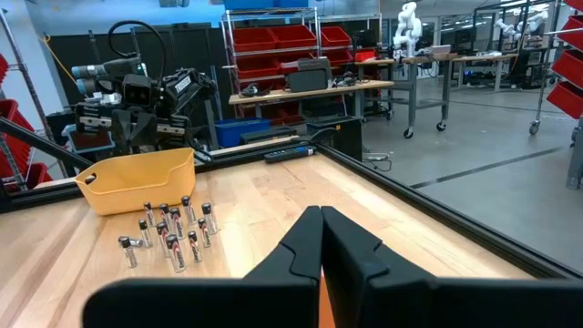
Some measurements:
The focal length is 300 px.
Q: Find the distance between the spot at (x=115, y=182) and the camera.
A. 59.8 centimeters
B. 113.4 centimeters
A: A.
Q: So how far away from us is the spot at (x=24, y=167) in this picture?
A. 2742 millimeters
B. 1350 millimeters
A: B.
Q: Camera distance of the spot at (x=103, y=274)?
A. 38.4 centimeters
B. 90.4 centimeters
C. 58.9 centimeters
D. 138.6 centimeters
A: A.
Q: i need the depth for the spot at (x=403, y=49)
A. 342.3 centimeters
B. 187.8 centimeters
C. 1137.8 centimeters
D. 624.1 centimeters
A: A.
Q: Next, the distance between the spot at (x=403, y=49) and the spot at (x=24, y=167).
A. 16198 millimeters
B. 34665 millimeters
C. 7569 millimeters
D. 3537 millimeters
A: D.
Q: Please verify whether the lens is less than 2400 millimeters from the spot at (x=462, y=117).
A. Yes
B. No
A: B.
